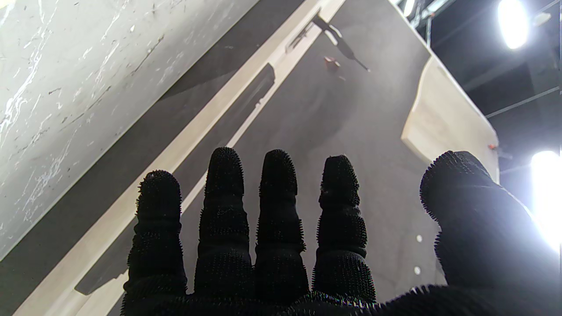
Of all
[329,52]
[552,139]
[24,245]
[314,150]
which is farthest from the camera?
[552,139]

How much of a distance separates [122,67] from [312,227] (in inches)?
18.23

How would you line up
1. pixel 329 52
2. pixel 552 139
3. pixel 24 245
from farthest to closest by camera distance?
1. pixel 552 139
2. pixel 329 52
3. pixel 24 245

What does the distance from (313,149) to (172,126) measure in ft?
1.12

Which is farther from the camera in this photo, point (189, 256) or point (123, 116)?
point (189, 256)

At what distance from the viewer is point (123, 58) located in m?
0.29

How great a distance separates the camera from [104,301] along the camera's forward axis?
0.35 meters

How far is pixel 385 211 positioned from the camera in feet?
2.22

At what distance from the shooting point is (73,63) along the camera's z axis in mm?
223

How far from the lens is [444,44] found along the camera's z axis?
11.816 ft

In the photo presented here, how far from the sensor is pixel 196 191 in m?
0.46

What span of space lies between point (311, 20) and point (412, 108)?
48.8cm

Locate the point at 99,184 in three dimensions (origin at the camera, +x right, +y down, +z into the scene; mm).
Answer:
(-293, 38, 391)

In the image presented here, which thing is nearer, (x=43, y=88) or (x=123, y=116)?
(x=43, y=88)

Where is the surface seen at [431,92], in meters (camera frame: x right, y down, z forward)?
(0.640, -0.286, 0.993)

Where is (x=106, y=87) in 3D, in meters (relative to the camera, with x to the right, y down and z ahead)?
(-0.210, -0.091, 0.294)

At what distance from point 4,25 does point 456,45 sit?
4625 mm

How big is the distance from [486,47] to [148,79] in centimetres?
435.8

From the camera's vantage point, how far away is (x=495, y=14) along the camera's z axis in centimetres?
310.9

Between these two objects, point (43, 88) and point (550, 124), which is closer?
point (43, 88)

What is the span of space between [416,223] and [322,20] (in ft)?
2.33

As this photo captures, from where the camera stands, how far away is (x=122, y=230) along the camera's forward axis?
0.39 metres

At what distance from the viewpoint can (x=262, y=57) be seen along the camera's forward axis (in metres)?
0.64
